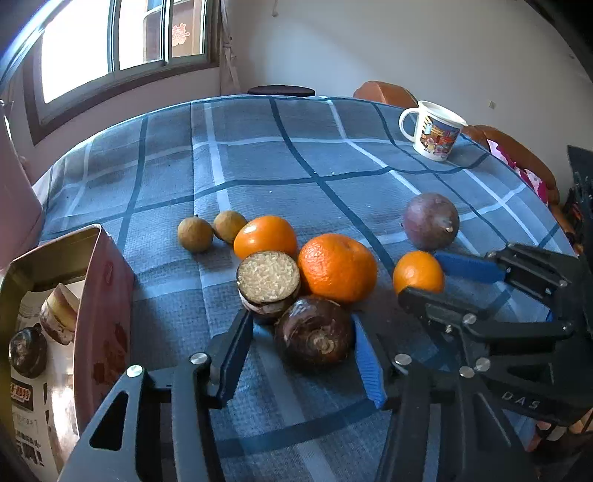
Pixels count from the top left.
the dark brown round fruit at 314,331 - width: 36 mm
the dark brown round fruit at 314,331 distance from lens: 101 mm
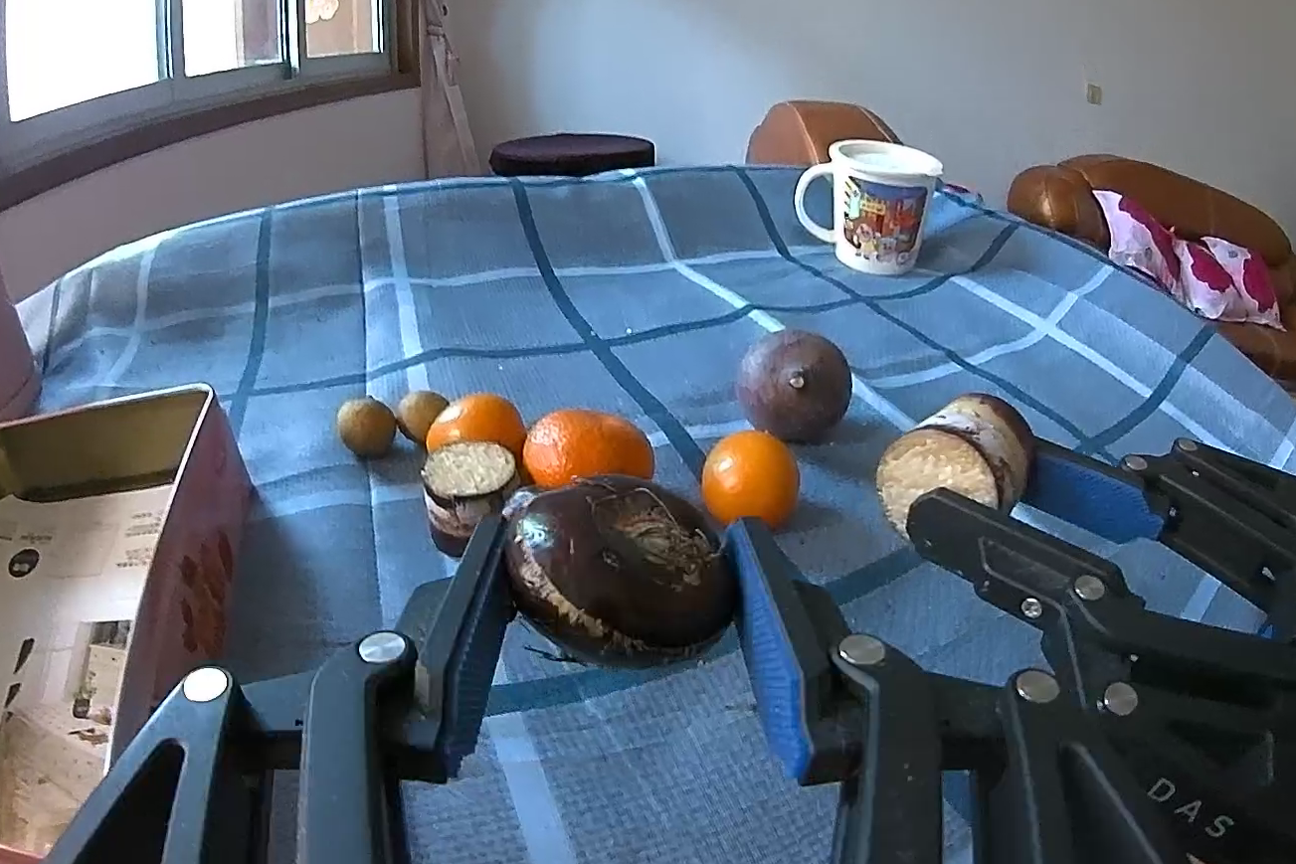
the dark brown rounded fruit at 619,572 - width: 39 mm
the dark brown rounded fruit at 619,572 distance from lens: 94 mm
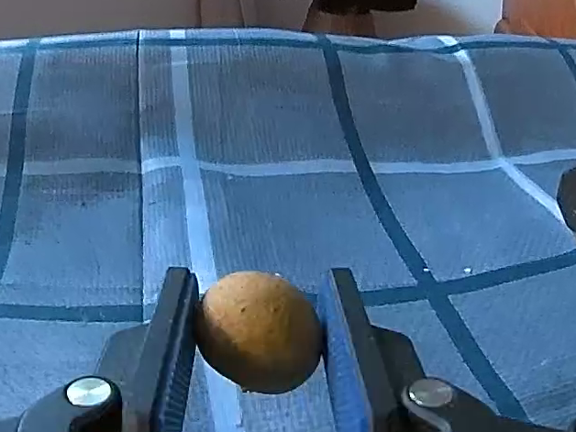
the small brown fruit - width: 26 mm
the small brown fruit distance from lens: 99 mm
